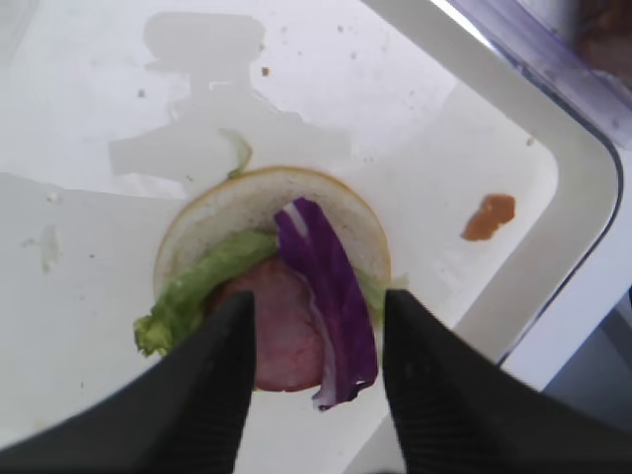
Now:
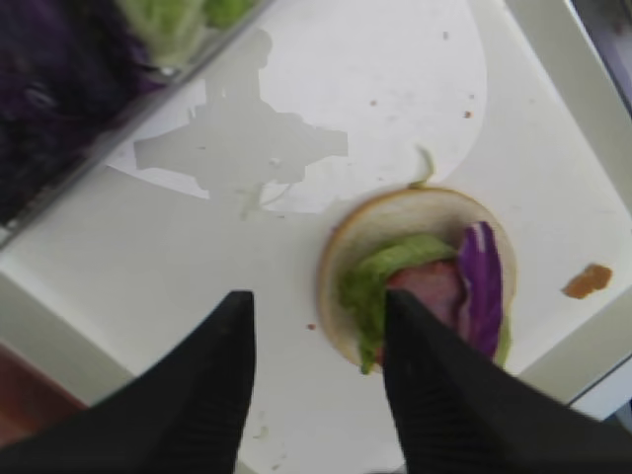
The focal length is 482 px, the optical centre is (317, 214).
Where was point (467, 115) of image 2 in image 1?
[265, 71]
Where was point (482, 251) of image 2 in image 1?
[305, 235]
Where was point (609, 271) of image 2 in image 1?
[511, 198]
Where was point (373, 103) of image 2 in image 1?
[141, 93]
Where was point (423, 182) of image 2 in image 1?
[241, 167]
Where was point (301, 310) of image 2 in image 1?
hidden
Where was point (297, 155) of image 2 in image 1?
[76, 182]
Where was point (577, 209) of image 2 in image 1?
[445, 141]
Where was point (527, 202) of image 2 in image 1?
[380, 152]
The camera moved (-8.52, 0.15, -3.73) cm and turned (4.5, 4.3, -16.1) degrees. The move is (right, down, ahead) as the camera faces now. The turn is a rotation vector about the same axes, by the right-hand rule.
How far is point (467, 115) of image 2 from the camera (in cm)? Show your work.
Match in image 1: (265, 71)
Lens distortion: small
Without the rotation = (265, 71) rotated by (-4.5, -4.3, 16.1) degrees = (266, 96)
Disparity in x = 266 − 467 = -201 px
Pixels from centre = 266 − 317 = -51 px
Depth = (focal length × move right − pixels from centre × move ahead) ÷ disparity = (482 × (-8.52) − (-51) × (-3.73)) ÷ (-201) = (-4106.64 − 190.23) ÷ (-201) = -4296.87 ÷ (-201) = 21.4 cm
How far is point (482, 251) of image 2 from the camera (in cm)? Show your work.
Match in image 1: (305, 235)
Lens distortion: small
Without the rotation = (305, 235) rotated by (-4.5, -4.3, 16.1) degrees = (258, 264)
Disparity in x = 258 − 482 = -224 px
Pixels from centre = 258 − 317 = -59 px
Depth = (focal length × move right − pixels from centre × move ahead) ÷ disparity = (482 × (-8.52) − (-59) × (-3.73)) ÷ (-224) = (-4106.64 − 220.07) ÷ (-224) = -4326.71 ÷ (-224) = 19.3 cm
